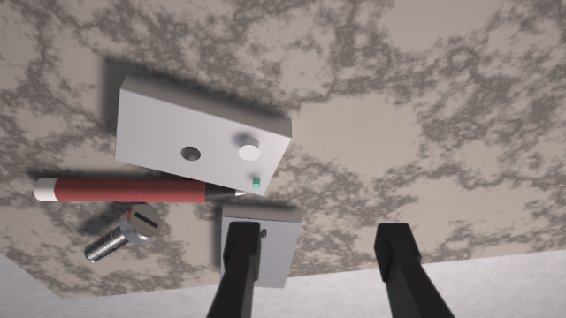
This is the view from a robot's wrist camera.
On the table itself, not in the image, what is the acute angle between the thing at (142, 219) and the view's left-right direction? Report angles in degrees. 38 degrees
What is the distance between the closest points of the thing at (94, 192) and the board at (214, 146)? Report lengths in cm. 1.3cm
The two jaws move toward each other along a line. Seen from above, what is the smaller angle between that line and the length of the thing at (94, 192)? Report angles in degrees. 2 degrees
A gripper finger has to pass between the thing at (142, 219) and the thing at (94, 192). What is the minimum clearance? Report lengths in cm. 0.8cm
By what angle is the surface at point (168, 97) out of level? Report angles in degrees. 89 degrees
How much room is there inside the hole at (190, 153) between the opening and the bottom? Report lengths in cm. 1.1cm
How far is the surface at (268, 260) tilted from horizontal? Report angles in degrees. 0 degrees
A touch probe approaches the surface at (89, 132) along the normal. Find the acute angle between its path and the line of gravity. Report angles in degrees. 0 degrees
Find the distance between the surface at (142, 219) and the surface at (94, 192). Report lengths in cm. 4.2cm
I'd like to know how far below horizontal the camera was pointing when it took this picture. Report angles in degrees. 47 degrees
